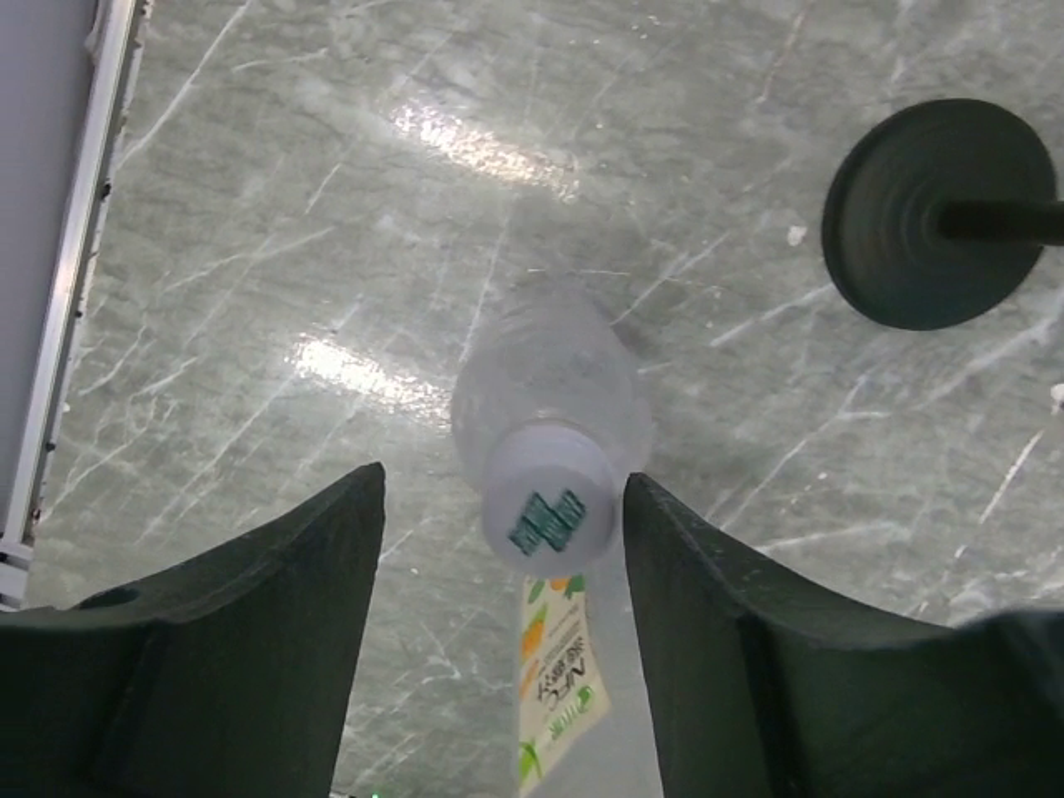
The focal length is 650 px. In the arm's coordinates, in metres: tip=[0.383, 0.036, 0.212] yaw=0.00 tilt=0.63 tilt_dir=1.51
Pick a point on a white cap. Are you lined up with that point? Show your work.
White cap: at (549, 516)
Spot straight below the gripper: (504, 480)
Error right in the picture ≈ 0.010 m
Error up in the picture ≈ -0.003 m
Picture right, in the arm's axes = (cos(yaw), sin(yaw)) = (cos(0.00), sin(0.00)) = (1.000, 0.000)
Picture up, in the arm's axes = (-sin(yaw), cos(yaw)) = (0.000, 1.000)
Move = error right * picture right + error up * picture up = 0.010 * (1.000, 0.000) + (-0.003) * (0.000, 1.000) = (0.010, -0.003) m
Target = tip + move = (0.383, 0.036) + (0.010, -0.003) = (0.393, 0.033) m
Distance to move = sqrt(0.010^2 + (-0.003)^2) = 0.010 m
Lined up (within 0.02 m)? 0.010 < 0.02, so yes
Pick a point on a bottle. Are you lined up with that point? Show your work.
Bottle: at (552, 428)
Spot straight below the gripper: (504, 480)
Error right in the picture ≈ 0.011 m
Error up in the picture ≈ 0.013 m
Picture right, in the arm's axes = (cos(yaw), sin(yaw)) = (cos(0.00), sin(0.00)) = (1.000, 0.000)
Picture up, in the arm's axes = (-sin(yaw), cos(yaw)) = (0.000, 1.000)
Move = error right * picture right + error up * picture up = 0.011 * (1.000, 0.000) + 0.013 * (0.000, 1.000) = (0.011, 0.013) m
Target = tip + move = (0.383, 0.036) + (0.011, 0.013) = (0.394, 0.049) m
Distance to move = sqrt(0.011^2 + 0.013^2) = 0.017 m
Lined up (within 0.02 m)? 0.017 < 0.02, so yes
